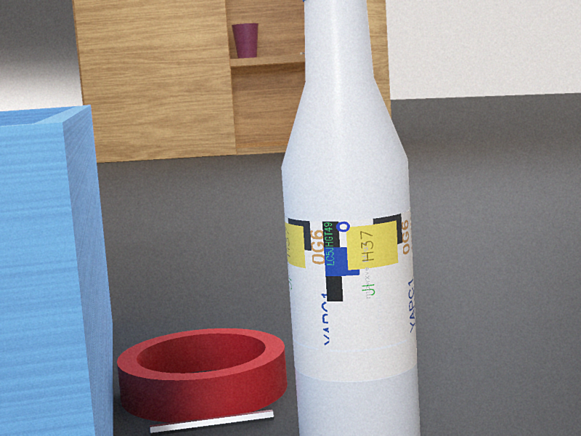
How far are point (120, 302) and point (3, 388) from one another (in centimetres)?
47.5

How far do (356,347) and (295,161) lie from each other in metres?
0.089

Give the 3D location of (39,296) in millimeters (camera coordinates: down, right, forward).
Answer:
(25, -81, 287)

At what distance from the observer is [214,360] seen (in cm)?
56.2

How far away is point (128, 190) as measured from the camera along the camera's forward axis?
1610 millimetres

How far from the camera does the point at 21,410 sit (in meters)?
0.291

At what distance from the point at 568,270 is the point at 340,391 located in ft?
1.383

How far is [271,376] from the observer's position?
498mm

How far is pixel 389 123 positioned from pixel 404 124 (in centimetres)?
272.6

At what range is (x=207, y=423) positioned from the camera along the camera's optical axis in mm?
466

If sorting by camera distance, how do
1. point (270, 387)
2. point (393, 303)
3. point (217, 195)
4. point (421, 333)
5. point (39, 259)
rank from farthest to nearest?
point (217, 195) → point (421, 333) → point (270, 387) → point (393, 303) → point (39, 259)

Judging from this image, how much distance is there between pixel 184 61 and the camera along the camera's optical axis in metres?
2.215

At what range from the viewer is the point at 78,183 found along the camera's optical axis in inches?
13.67

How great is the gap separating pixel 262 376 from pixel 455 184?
94.8 centimetres

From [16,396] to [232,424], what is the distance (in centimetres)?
19.5

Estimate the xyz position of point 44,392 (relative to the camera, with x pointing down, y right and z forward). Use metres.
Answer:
(0.057, -0.081, 0.291)

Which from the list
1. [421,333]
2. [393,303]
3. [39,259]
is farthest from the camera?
[421,333]

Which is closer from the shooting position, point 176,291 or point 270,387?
point 270,387

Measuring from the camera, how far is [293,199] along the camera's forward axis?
0.408m

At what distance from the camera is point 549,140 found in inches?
81.51

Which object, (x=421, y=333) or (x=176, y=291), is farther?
(x=176, y=291)

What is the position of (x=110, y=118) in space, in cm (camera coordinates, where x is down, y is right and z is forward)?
(-25.4, -45.7, 225.2)
